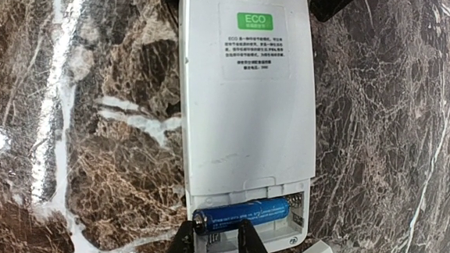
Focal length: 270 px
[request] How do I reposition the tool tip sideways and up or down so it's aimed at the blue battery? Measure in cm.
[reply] right: 0.2; up: 1.1
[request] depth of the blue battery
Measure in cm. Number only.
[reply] 8.7
